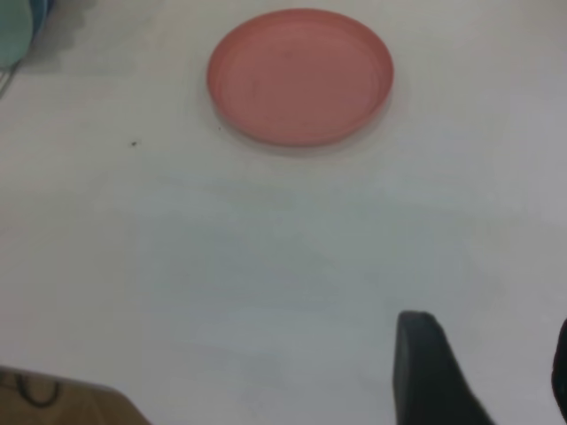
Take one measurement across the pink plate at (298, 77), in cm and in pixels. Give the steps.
True size: about 20.1 cm
Edge pixels: (207, 77), (392, 77)
Size in the image = 392 - 207 = 185 px
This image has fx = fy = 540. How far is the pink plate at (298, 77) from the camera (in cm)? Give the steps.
Distance = focal length * true size / size in the image = 540 * 20.1 / 185 = 58.7 cm
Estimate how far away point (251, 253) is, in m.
0.486
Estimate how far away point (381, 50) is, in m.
0.603
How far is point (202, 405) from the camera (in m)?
0.417
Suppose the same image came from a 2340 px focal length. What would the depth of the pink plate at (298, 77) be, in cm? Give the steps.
Distance = focal length * true size / size in the image = 2340 * 20.1 / 185 = 254.2 cm
